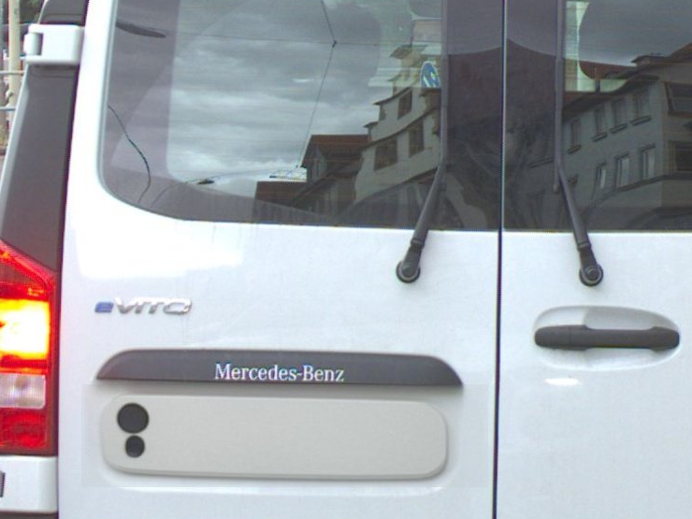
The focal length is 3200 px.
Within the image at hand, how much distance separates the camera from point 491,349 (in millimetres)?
5422

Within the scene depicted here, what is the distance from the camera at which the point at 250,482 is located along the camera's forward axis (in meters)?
5.43

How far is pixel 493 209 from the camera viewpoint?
5.44m

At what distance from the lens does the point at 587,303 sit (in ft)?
17.8

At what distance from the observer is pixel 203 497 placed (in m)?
5.46

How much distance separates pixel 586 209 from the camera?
5405mm

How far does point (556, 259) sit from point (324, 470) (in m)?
0.53

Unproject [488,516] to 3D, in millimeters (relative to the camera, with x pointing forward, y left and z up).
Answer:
(5470, -244, -436)

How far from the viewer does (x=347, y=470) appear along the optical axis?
214 inches

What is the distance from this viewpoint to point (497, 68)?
5471mm

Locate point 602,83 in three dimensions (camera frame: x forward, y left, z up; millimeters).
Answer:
(5472, -440, 298)

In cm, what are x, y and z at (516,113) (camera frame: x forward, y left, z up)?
(540, -29, 24)

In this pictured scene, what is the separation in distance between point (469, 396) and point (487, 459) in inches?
4.5

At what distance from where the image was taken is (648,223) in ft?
18.2

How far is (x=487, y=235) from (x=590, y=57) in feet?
1.15
